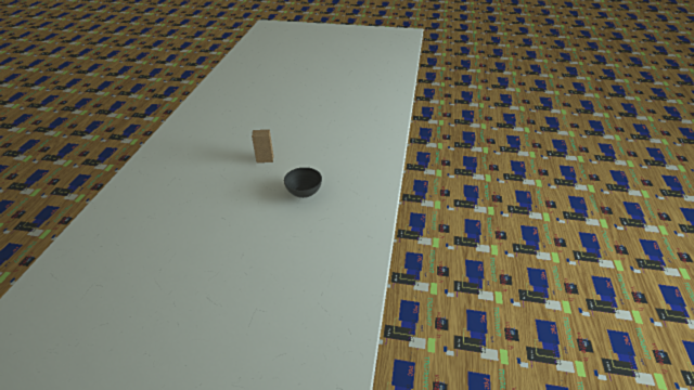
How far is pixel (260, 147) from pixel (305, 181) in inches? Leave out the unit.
5.3
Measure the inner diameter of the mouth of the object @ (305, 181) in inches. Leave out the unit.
3.0
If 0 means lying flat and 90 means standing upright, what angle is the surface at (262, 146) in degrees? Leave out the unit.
90
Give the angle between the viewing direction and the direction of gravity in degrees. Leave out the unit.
49
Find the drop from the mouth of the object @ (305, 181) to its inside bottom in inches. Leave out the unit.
1.3
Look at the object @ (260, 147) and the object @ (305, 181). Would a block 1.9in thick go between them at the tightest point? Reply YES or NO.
YES.
